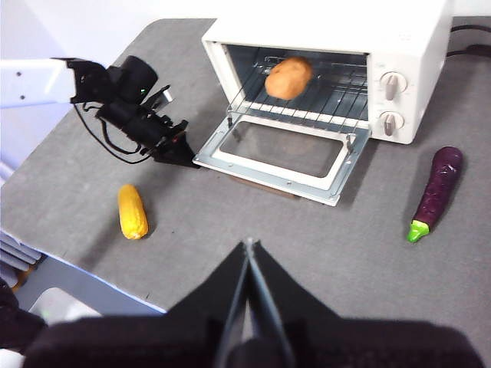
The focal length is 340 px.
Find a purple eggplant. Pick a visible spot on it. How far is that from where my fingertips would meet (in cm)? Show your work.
Where the fingertips would meet: at (251, 249), depth ≈ 13.4 cm
Purple eggplant: at (438, 188), depth ≈ 50.7 cm
Ahead = object depth - fingertip depth = 50.7 - 13.4 = 37.3 cm
Right of the fingertips ≈ 27.2 cm
Down from the fingertips ≈ -1.8 cm
Distance = √(ahead² + right² + down²) = √(37.3² + 27.2² + (-1.8)²) = 46.2 cm
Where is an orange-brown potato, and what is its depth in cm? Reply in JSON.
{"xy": [288, 78], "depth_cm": 59.3}
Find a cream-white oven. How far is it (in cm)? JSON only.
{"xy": [398, 38], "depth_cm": 45.6}
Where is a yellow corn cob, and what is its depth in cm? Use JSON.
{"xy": [132, 211], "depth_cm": 64.3}
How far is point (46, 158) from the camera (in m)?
0.87
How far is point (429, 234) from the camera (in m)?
0.51
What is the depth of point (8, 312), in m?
0.52
